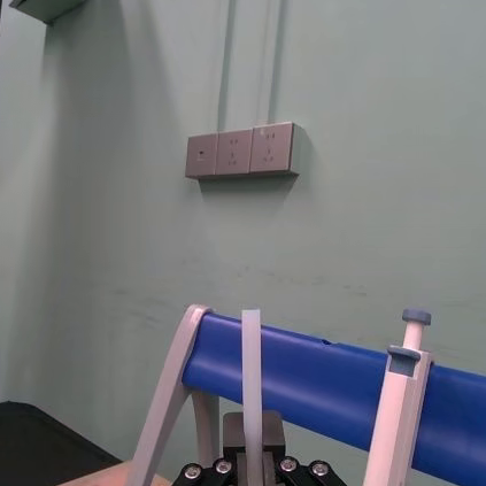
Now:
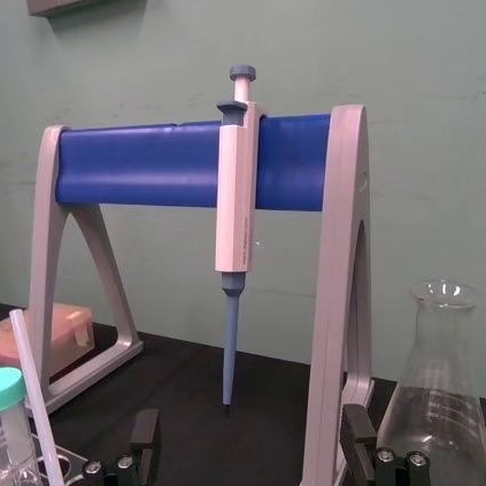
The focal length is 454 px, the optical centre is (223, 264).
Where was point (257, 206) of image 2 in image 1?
[413, 465]
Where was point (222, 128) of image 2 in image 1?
[388, 373]
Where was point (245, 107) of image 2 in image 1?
[418, 357]
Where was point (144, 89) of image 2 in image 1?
[273, 258]
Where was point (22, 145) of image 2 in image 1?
[145, 280]
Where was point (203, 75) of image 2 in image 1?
[335, 259]
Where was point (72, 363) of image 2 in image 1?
out of view
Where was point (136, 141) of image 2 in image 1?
[281, 348]
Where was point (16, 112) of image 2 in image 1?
[148, 250]
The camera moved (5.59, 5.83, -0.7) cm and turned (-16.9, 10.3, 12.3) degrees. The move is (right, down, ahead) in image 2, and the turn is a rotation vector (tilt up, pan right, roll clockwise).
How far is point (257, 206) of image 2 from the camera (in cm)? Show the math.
Match in image 1: (413, 465)
Lens distortion: small
Without the rotation = (413, 465) rotated by (16.9, -10.3, -12.3) degrees = (334, 283)
Parallax in x = 334 - 257 = 77 px
Pixels from centre = 334 - 223 = 111 px
Depth = (focal length * move right - pixels from centre * move ahead) / parallax = (454 * 5.59 - 111 * (-0.7)) / 77 = (2537.86 - (-77.7)) / 77 = 2615.56 / 77 = 34.0 cm
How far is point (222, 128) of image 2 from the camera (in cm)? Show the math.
Match in image 1: (388, 373)
Lens distortion: small
Without the rotation = (388, 373) rotated by (16.9, -10.3, -12.3) degrees = (303, 209)
Parallax in x = 303 - 222 = 81 px
Pixels from centre = 303 - 223 = 80 px
Depth = (focal length * move right - pixels from centre * move ahead) / parallax = (454 * 5.59 - 80 * (-0.7)) / 81 = (2537.86 - (-56)) / 81 = 2593.86 / 81 = 32.0 cm
